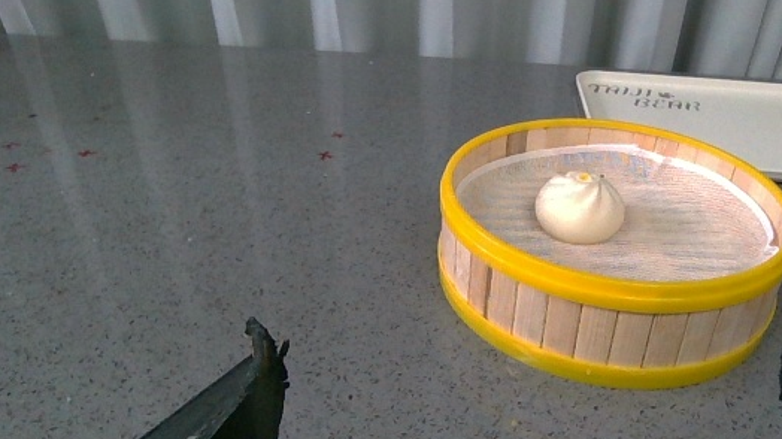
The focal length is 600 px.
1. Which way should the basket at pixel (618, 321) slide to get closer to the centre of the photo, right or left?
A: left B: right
A
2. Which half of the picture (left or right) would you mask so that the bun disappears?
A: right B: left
A
